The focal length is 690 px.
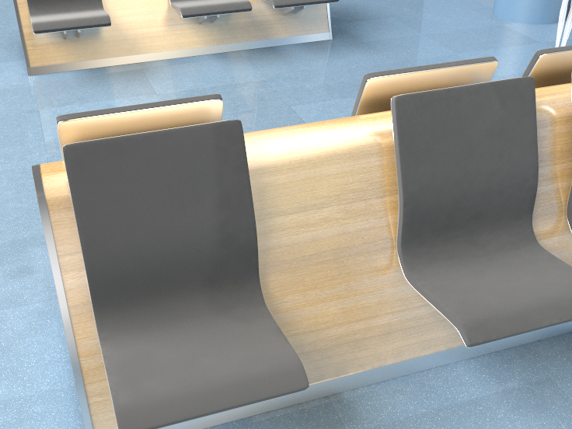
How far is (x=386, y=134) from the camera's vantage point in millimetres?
2163

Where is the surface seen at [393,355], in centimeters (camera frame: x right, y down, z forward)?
(36, 47, 230)

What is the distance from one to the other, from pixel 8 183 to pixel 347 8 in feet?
12.3

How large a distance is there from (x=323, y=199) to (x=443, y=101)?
0.47 metres

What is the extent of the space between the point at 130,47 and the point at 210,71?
2.07 feet

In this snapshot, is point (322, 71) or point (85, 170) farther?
point (322, 71)

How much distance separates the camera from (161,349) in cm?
186

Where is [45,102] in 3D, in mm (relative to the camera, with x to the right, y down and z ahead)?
(-1521, -705, 4332)

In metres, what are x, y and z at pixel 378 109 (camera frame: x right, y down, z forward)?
(0.31, -0.35, 2.36)

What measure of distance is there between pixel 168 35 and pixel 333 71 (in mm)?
1229

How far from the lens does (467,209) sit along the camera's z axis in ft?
7.30

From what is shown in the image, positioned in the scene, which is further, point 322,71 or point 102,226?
point 322,71

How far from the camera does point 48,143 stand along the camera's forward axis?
3.84 metres

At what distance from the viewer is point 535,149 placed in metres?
2.26

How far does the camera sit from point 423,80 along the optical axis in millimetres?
2313

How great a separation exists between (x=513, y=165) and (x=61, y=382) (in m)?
1.65

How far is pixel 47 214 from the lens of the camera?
6.07 ft

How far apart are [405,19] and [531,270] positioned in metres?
4.11

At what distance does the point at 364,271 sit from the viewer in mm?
2208

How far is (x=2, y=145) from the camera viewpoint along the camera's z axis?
12.5 feet

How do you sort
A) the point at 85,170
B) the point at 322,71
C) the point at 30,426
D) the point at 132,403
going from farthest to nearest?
the point at 322,71 → the point at 30,426 → the point at 85,170 → the point at 132,403

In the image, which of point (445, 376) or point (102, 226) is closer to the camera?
point (102, 226)

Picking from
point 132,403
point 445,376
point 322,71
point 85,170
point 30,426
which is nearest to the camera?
point 132,403
